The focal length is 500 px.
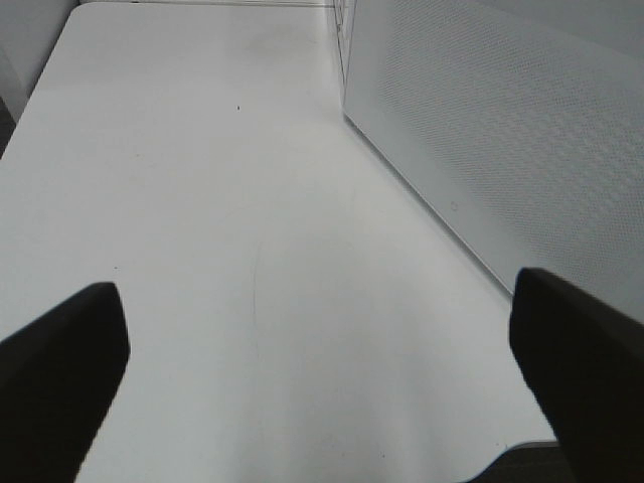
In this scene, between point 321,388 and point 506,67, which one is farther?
point 321,388

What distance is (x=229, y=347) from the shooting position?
0.381 m

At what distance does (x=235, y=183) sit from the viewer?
485mm

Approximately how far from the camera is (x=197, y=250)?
435 millimetres

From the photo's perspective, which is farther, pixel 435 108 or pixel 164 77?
pixel 164 77

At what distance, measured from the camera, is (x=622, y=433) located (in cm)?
8.4

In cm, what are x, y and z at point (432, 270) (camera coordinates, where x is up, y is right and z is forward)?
(-4.4, 9.8, 43.3)

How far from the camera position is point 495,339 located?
1.297ft

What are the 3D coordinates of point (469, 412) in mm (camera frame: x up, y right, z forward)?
(-138, 107, 359)

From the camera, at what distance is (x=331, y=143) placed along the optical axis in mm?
526

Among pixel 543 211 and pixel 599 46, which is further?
pixel 543 211

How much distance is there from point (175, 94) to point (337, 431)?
15.81 inches

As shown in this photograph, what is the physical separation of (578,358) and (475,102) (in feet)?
0.950

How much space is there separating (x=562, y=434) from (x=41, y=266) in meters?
0.422

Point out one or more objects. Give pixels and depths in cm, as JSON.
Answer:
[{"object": "bench", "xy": [201, 201], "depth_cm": 46.8}]

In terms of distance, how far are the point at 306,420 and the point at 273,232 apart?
0.166 metres

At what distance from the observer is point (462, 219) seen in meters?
0.427

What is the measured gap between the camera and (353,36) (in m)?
0.469
